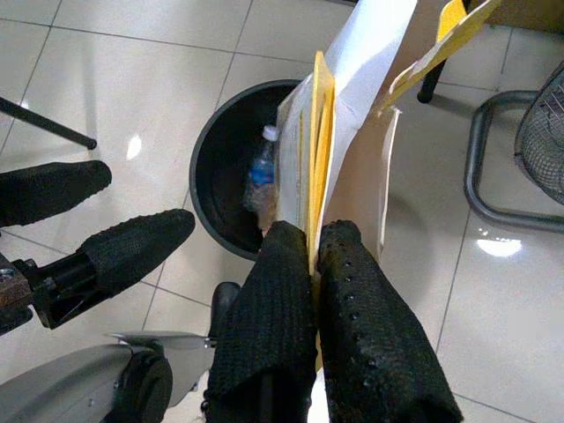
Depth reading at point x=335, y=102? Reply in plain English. Relative to the camera, point x=335, y=102 sits at a depth of 94 mm.
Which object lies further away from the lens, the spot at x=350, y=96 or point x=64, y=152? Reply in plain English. From the camera's viewpoint, the farther of the spot at x=350, y=96 and point x=64, y=152 is point x=64, y=152.
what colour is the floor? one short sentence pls The floor is a light whitish grey.
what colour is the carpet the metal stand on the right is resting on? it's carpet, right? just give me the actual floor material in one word Tile
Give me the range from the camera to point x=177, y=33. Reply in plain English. The range from the camera to point x=177, y=33 is 874 mm.
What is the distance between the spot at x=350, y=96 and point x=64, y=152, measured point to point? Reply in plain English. distance from the spot at x=350, y=96 to point x=64, y=152 is roughly 966 mm
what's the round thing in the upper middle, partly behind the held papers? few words an open black bin
